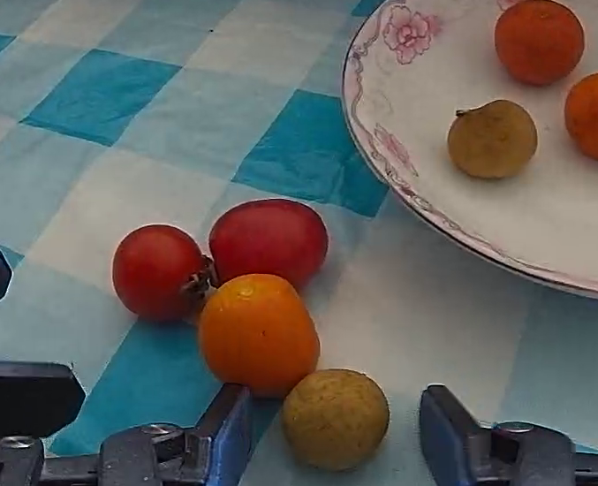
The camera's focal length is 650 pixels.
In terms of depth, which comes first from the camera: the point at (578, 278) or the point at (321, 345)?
the point at (578, 278)

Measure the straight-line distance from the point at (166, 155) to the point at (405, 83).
approximately 9.4 centimetres

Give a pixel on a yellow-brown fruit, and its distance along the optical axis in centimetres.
(336, 418), 15.0 centimetres

